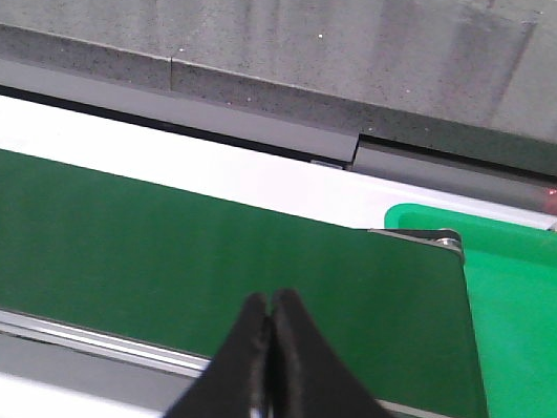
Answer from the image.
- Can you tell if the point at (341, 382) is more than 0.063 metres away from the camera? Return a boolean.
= True
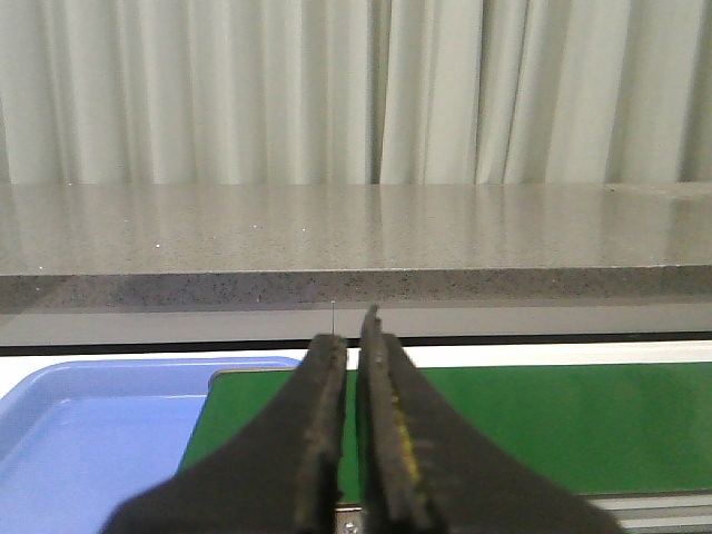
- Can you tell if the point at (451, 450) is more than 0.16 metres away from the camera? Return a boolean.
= False
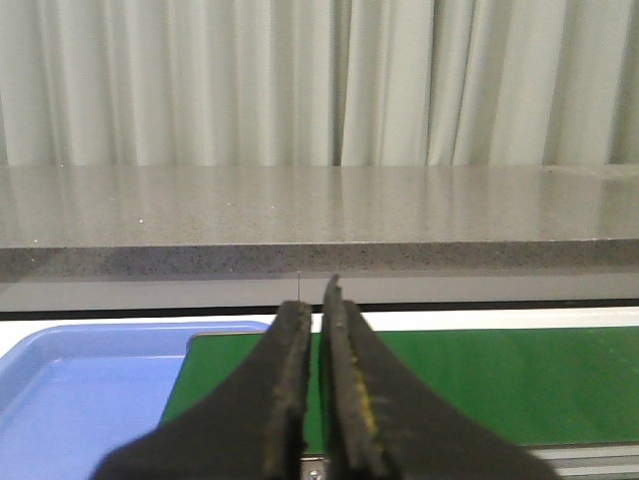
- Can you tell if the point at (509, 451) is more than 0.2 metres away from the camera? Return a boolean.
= False
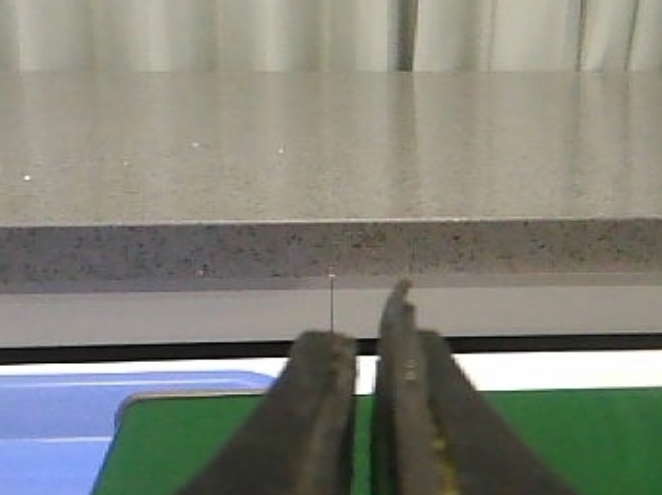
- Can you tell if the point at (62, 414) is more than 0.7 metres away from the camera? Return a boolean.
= False
